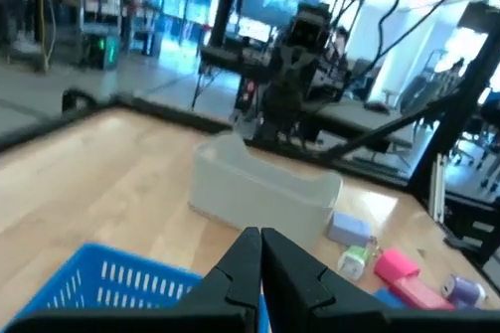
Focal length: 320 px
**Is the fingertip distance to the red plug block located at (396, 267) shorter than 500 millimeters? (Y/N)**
Y.

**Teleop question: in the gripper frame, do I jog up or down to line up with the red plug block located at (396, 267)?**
Down.

